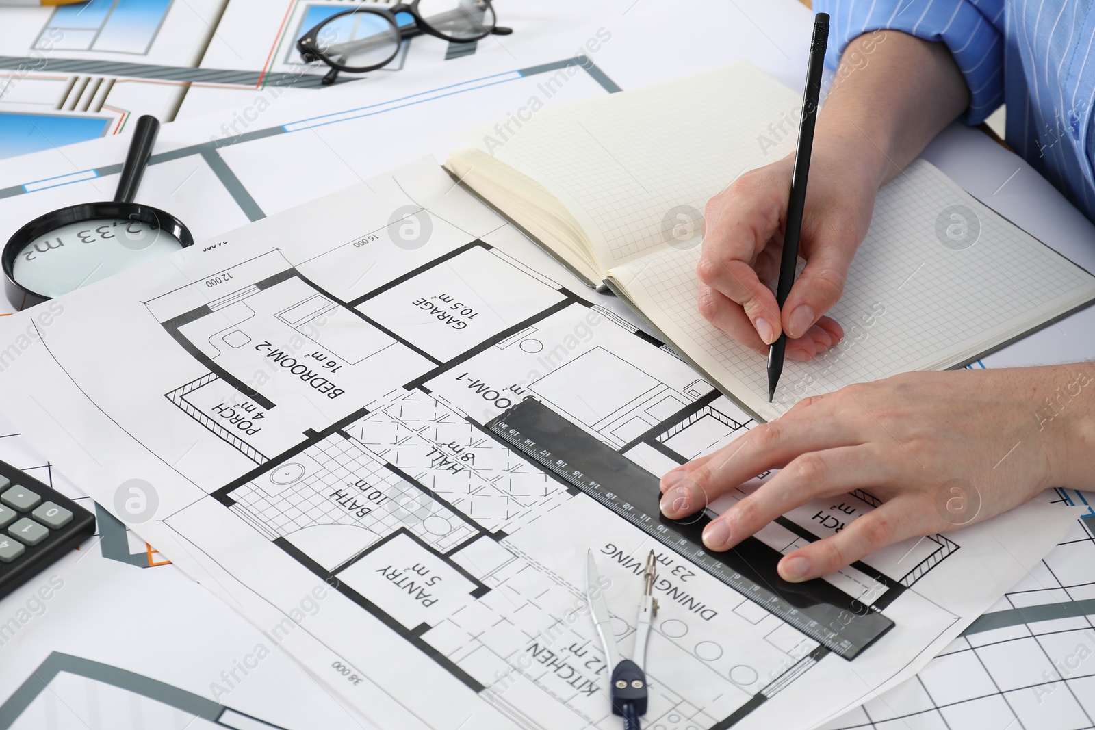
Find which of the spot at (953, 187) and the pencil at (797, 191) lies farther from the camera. The spot at (953, 187)
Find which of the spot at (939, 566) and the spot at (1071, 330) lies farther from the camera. The spot at (1071, 330)
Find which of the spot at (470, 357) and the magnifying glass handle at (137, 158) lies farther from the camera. The magnifying glass handle at (137, 158)
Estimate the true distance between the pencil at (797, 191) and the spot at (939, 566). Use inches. 6.5 inches
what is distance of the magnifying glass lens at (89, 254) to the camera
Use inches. 21.9 inches
